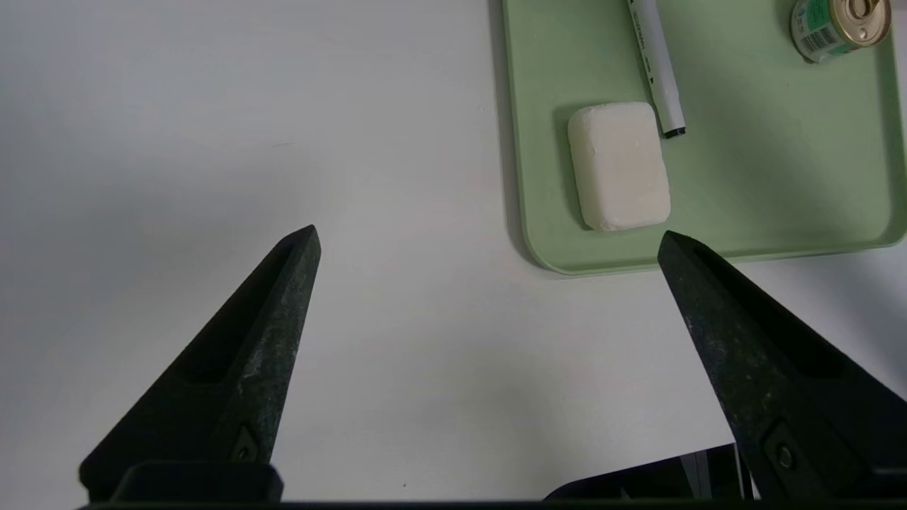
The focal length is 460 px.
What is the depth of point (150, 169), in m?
0.253
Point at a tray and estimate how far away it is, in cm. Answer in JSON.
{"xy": [785, 158], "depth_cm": 38.1}
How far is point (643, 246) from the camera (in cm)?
33.7
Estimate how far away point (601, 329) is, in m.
0.325
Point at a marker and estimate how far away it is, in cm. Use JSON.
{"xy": [672, 125], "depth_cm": 33.5}
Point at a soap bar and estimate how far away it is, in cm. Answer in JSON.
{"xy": [612, 129], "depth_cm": 30.4}
